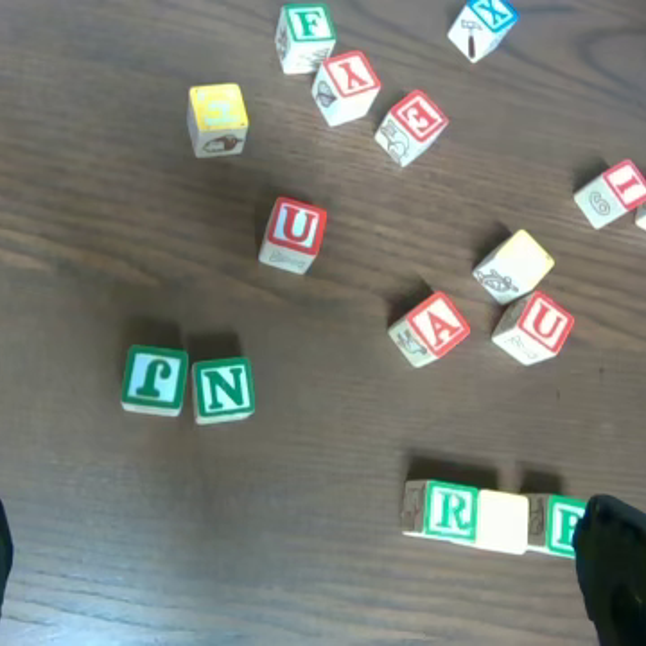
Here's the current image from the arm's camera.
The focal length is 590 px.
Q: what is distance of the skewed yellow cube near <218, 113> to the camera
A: 34.1 centimetres
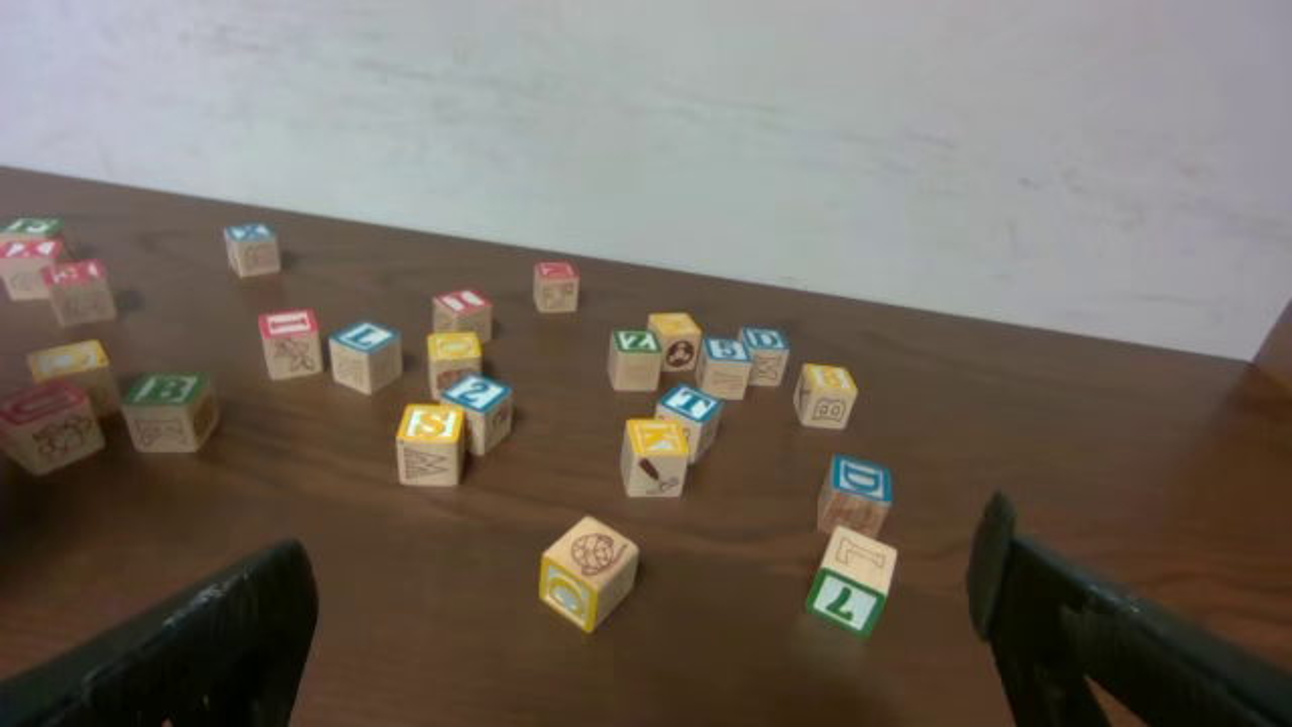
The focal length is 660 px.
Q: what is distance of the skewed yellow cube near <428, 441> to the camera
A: 32.2 centimetres
